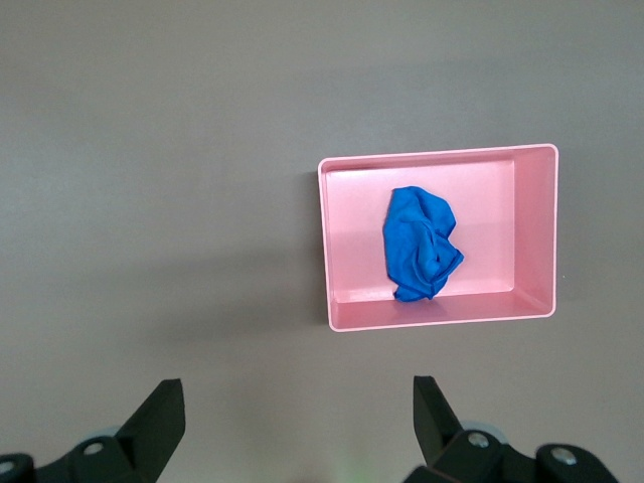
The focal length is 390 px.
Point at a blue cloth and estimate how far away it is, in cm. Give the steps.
Position in the image: (421, 256)
Endpoints: (413, 187), (430, 298)
Span in the image = sqrt((430 - 413)**2 + (298 - 187)**2) = 112 px
Real span ~ 17.3 cm
Distance = focal length * real span / span in the image = 390 * 17.3 / 112 = 60.2 cm
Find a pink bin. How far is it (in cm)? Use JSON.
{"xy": [499, 190], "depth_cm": 60.9}
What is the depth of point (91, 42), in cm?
57.3
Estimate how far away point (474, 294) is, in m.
0.634
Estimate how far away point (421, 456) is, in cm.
67.6
